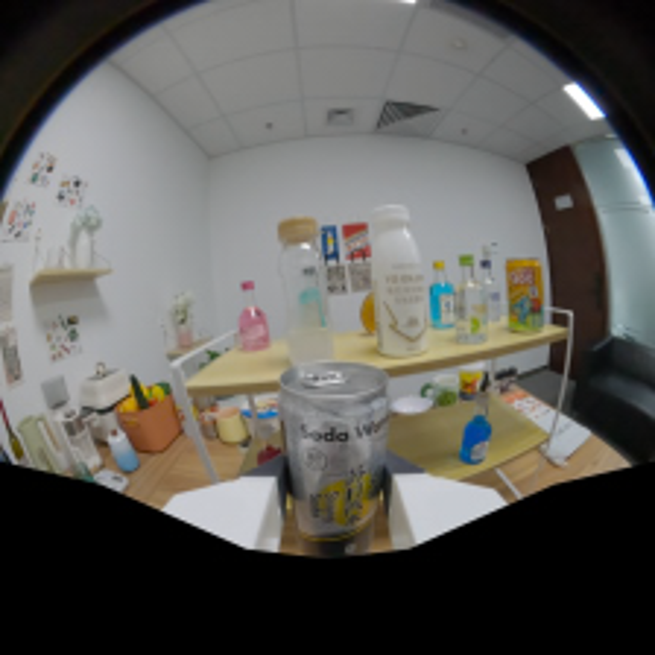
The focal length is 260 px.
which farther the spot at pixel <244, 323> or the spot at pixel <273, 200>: the spot at pixel <273, 200>
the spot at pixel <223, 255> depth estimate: 2.0 m
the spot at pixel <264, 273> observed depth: 2.0 m
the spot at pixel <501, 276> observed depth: 2.1 m
